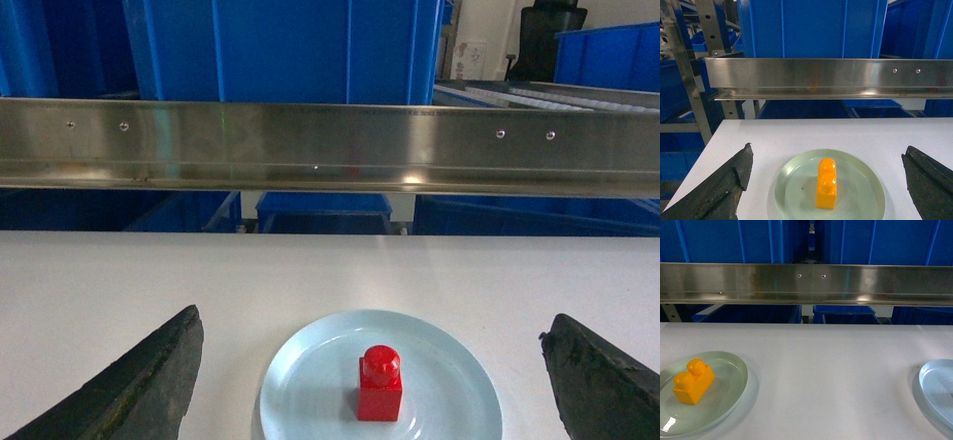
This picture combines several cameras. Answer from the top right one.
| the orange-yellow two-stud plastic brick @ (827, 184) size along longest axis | 7.8 centimeters |
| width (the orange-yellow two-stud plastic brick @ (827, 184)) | 2.9 centimeters |
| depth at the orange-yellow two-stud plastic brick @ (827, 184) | 27.7 centimeters |
